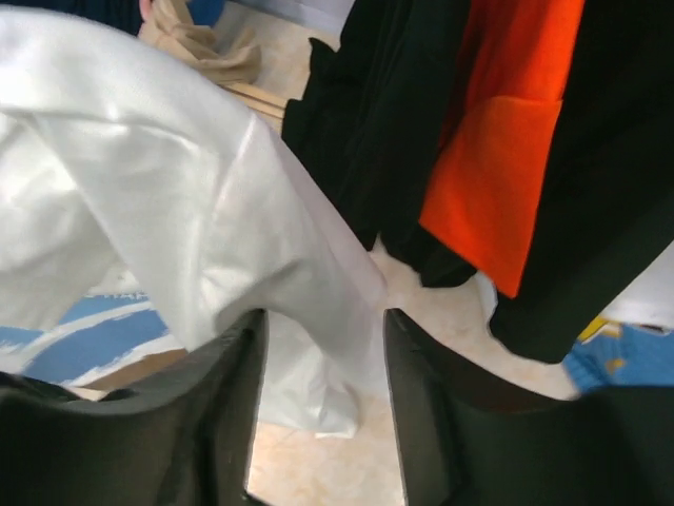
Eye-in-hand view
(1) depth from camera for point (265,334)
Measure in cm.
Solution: 14.2
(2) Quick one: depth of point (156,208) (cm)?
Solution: 14.1
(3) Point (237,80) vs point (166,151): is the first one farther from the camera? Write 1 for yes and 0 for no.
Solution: 1
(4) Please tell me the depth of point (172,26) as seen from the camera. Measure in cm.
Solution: 55.8
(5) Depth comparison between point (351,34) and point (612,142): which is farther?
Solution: point (351,34)
